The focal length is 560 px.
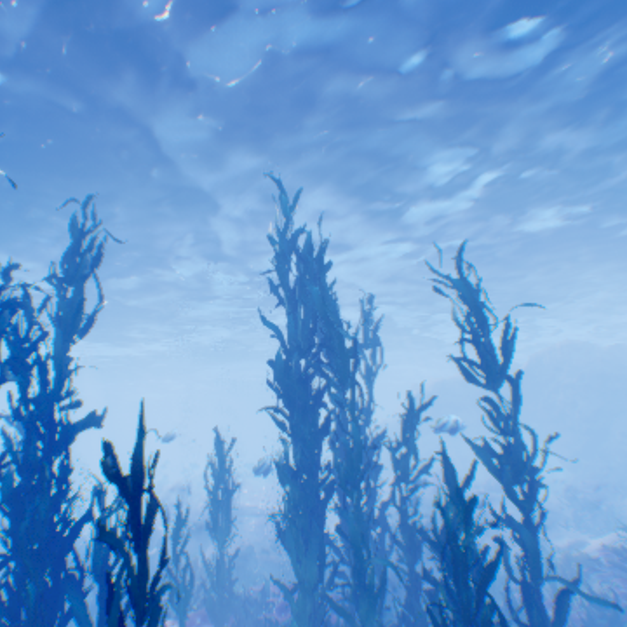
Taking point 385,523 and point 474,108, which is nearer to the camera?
point 385,523

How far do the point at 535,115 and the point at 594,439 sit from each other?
22.5m

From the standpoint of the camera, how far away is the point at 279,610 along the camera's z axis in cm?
1051

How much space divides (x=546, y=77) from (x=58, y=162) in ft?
41.3

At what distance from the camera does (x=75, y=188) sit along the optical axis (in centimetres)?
1659

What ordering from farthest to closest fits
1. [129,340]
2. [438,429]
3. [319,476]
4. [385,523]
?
1. [129,340]
2. [438,429]
3. [385,523]
4. [319,476]

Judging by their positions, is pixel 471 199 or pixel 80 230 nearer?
pixel 80 230

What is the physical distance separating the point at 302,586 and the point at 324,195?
42.3 ft

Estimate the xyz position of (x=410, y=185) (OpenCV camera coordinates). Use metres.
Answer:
(3.03, -4.09, 18.17)

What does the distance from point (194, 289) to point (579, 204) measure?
17.3m

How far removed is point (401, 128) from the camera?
1482cm

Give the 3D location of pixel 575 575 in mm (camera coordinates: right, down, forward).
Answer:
(7001, 7075, 15452)

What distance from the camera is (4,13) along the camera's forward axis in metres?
9.90

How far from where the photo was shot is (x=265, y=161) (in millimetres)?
15904

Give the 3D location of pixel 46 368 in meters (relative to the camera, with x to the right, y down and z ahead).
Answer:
(-3.85, 0.79, 7.74)

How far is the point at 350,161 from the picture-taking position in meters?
16.3

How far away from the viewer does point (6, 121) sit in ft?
42.7

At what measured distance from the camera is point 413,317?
123 ft

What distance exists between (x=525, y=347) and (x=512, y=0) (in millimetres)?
45944

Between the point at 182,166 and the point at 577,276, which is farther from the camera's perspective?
the point at 577,276

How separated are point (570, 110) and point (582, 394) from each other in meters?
21.2

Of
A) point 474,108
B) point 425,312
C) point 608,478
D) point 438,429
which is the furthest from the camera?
point 425,312

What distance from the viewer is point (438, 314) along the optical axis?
37.0 meters
